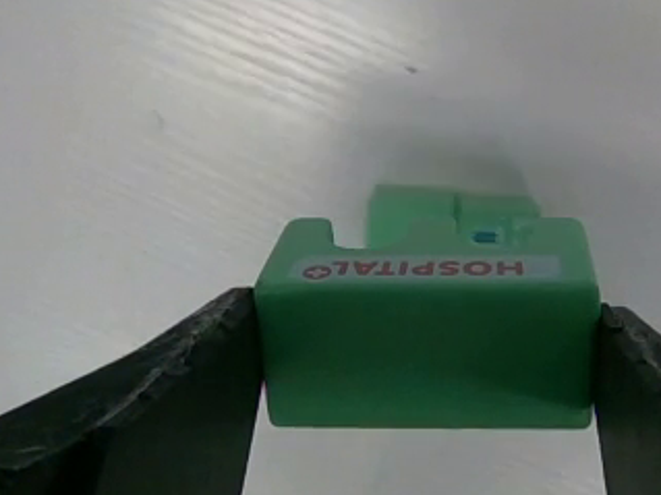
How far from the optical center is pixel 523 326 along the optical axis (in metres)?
0.137

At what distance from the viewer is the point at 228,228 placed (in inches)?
12.32

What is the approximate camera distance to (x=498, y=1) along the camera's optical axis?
0.282 metres

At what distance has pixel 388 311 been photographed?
0.458 ft

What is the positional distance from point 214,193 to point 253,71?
0.047 m

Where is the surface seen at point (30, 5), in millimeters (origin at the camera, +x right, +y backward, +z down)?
(-104, -302, -85)

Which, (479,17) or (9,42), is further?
(9,42)

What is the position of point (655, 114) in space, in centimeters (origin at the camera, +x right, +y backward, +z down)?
(11.9, -28.4, -4.9)

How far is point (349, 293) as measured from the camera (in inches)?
5.51

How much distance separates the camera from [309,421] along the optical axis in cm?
15.1

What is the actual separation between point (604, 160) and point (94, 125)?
7.34 inches

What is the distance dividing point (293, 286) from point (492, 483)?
21.7 centimetres

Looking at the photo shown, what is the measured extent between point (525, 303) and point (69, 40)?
0.225 metres

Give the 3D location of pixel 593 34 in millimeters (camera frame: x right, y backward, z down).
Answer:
(94, -280, -77)

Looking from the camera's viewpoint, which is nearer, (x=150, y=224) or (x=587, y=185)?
(x=587, y=185)

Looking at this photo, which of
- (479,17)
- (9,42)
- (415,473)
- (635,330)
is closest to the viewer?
(635,330)

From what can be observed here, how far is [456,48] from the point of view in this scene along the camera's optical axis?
288 mm

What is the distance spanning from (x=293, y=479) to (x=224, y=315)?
21.5 centimetres

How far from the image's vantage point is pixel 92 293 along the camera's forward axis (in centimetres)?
32.5

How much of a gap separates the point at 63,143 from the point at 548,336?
0.226 metres

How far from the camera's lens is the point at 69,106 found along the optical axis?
0.309 meters

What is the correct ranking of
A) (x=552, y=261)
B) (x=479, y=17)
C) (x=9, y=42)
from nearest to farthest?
(x=552, y=261)
(x=479, y=17)
(x=9, y=42)

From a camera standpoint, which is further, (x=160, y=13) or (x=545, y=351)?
(x=160, y=13)
